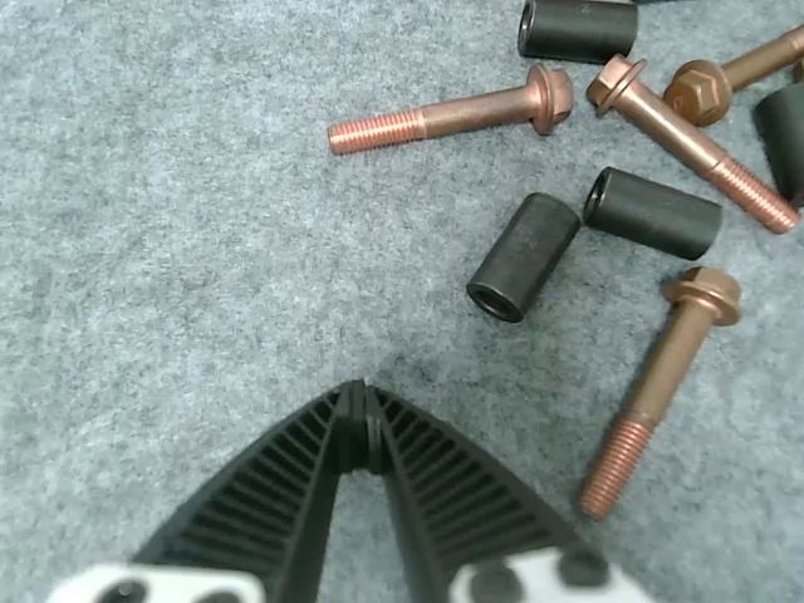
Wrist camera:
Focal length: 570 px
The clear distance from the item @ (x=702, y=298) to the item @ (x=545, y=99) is 5.7 cm.
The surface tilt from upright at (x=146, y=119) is 90°.
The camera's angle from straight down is 17°.
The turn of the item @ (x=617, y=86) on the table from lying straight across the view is 45°.
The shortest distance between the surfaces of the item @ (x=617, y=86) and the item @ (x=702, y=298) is 2.9 cm.
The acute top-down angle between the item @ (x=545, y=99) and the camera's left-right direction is 7°.
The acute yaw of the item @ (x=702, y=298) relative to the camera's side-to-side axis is 52°.
